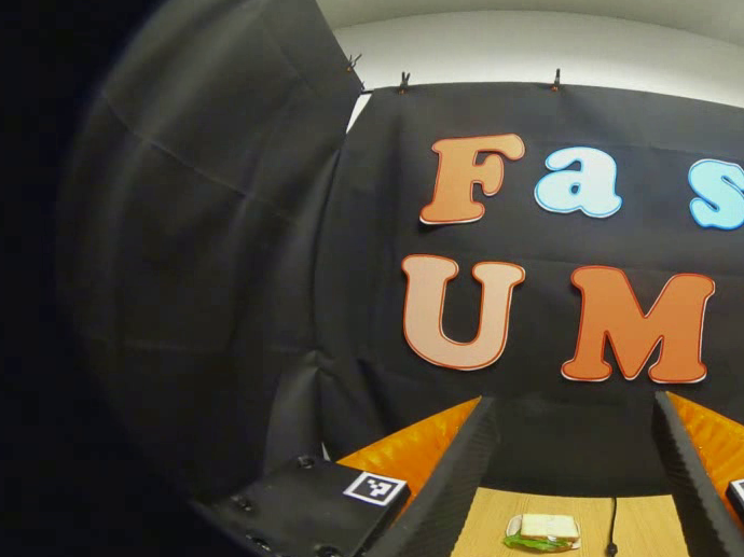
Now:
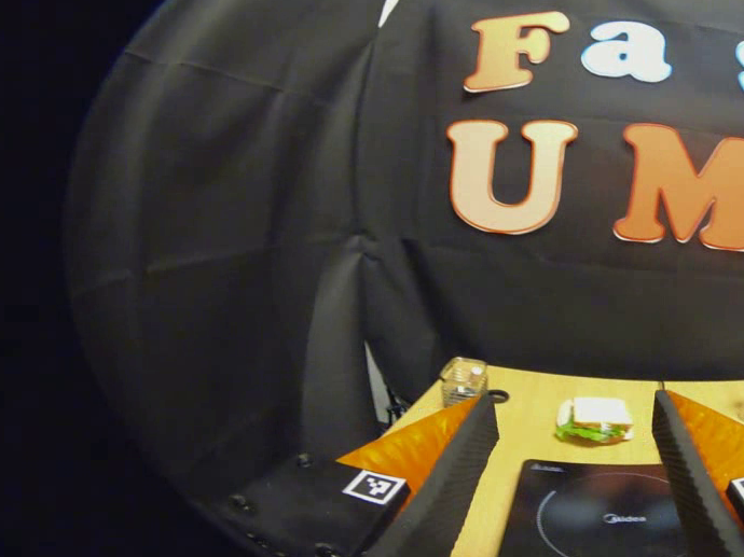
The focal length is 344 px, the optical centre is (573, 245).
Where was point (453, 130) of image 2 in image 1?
[407, 263]
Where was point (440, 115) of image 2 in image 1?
[397, 242]
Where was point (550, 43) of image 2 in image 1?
[505, 172]
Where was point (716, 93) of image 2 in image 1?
[666, 224]
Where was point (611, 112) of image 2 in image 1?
[561, 251]
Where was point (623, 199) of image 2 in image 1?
[570, 342]
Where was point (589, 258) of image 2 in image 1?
[537, 392]
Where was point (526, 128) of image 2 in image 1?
[477, 269]
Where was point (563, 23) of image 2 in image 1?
[519, 148]
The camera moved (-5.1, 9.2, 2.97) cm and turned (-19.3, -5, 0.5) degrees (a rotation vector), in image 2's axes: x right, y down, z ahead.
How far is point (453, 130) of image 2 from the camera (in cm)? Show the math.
Match in image 1: (407, 263)
Lens distortion: too large to triangulate
Estimated depth ≈ 79.0 cm
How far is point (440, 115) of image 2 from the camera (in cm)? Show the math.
Match in image 1: (397, 242)
Lens distortion: too large to triangulate
Estimated depth ≈ 79.2 cm
